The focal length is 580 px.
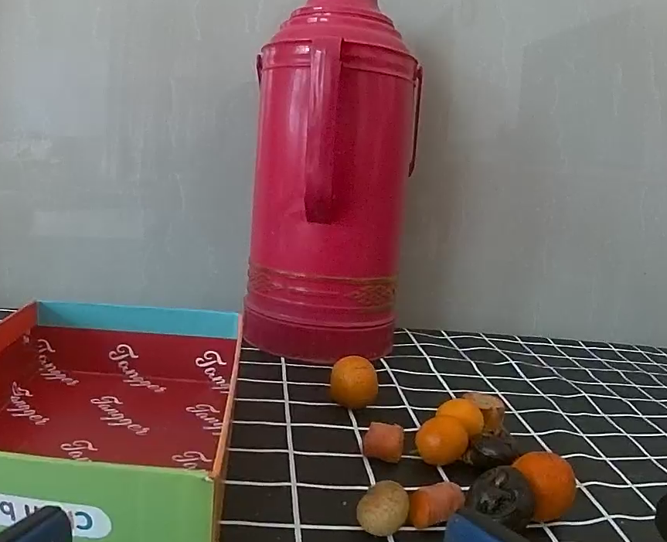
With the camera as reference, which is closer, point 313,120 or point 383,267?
point 313,120

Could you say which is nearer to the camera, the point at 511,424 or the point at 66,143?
the point at 511,424

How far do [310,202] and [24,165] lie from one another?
35.7 cm

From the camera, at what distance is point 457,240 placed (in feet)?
2.168

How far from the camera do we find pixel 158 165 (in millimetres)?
606

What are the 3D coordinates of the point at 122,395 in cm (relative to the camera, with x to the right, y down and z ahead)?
(-14.9, 8.6, 38.1)

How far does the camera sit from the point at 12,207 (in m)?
0.588

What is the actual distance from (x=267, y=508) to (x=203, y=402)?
0.424ft

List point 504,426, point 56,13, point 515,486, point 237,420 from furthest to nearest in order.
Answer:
point 56,13
point 504,426
point 237,420
point 515,486

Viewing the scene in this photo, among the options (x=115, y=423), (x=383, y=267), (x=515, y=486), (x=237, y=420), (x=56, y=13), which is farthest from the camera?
(x=56, y=13)

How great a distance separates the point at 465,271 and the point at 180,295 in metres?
0.329

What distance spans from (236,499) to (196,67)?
479 millimetres

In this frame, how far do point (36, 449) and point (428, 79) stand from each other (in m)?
0.546

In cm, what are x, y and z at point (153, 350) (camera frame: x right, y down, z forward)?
(-13.6, 5.8, 41.8)

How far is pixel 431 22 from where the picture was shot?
2.037ft

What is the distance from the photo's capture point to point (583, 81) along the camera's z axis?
25.76 inches

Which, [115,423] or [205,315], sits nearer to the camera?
[115,423]

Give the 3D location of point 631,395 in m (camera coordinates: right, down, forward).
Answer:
(0.300, 0.109, 0.509)

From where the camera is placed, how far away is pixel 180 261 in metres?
0.624

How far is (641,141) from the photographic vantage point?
676 mm

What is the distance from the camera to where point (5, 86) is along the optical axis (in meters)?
0.566

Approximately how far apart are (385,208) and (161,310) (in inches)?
8.41

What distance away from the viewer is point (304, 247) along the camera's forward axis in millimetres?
495
